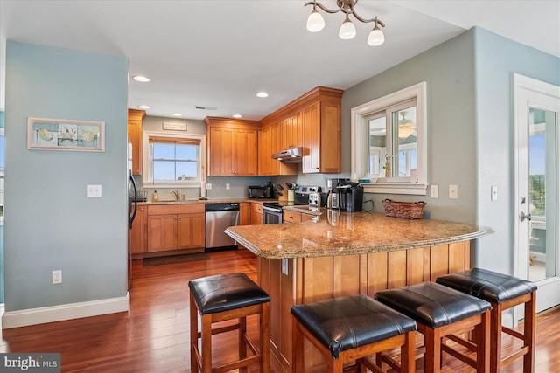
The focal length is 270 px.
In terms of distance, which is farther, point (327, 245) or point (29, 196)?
point (29, 196)

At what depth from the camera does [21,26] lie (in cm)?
216

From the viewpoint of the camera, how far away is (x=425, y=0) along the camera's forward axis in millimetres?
1834

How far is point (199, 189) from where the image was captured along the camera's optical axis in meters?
5.49

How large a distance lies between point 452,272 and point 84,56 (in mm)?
3691

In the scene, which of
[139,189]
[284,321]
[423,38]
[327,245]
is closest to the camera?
[327,245]

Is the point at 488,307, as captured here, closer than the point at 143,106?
Yes

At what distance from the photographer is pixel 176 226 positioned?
4648mm

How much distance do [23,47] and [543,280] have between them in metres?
5.18

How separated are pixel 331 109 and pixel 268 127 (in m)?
1.84

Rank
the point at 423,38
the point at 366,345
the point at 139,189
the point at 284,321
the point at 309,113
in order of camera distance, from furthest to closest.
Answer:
the point at 139,189
the point at 309,113
the point at 423,38
the point at 284,321
the point at 366,345

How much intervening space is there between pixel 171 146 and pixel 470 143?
15.8ft

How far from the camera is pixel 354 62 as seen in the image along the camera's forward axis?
274cm

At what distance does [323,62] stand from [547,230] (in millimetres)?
2693

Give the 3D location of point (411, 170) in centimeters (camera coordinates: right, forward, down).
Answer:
(127, 265, -15)

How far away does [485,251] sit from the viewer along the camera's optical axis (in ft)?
7.10

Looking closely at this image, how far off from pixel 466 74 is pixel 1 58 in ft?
14.7

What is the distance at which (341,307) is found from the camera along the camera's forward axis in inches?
50.5

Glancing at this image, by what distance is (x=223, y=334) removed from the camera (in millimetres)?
2238

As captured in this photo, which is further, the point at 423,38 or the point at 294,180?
the point at 294,180

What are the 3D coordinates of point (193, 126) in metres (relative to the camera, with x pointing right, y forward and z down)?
(-1.69, 5.40, -1.19)

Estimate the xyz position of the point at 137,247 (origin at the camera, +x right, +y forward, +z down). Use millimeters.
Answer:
(-2281, 4406, 983)

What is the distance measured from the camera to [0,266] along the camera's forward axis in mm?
3586
